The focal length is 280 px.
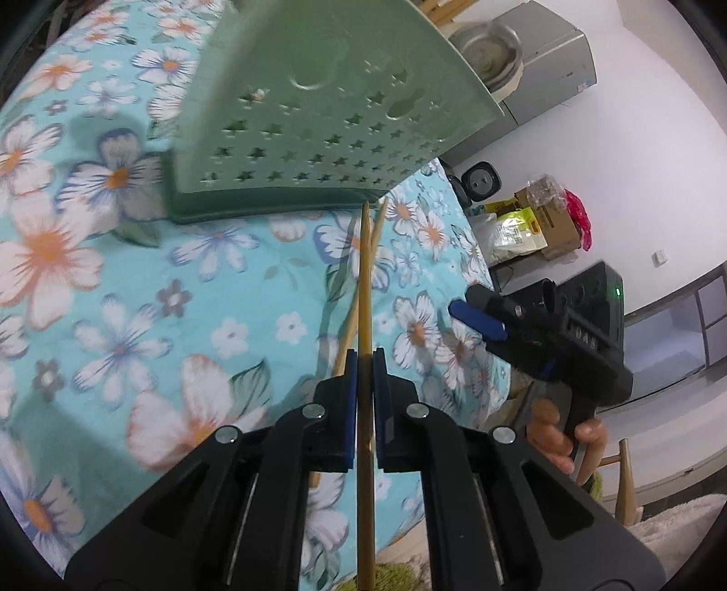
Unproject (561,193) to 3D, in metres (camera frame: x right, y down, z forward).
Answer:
(1.244, -0.605, 1.374)

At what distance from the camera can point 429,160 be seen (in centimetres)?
20.2

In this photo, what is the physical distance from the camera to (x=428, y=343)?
22.4 cm

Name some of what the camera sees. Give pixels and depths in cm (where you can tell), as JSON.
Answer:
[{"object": "floral worktop", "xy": [113, 319]}, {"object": "green star-holed basket", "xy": [317, 114], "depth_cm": 10.3}, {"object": "floral tablecloth", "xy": [136, 282], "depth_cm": 9.3}]

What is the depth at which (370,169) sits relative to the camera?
179 mm

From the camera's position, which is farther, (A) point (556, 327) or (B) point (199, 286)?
(A) point (556, 327)

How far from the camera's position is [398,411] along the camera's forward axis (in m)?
0.081

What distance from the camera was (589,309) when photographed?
0.186 metres

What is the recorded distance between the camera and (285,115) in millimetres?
95

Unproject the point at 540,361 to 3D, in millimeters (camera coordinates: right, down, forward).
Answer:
(155, 64, 206)

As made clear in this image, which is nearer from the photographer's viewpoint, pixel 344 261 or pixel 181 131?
pixel 181 131

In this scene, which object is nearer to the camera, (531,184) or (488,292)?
(488,292)

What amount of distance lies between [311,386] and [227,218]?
101mm

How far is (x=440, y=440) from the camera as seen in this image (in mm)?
66

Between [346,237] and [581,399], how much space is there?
236 millimetres

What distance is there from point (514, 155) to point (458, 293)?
7.229ft

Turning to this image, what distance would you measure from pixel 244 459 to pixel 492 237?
1.447 metres

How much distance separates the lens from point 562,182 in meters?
1.595
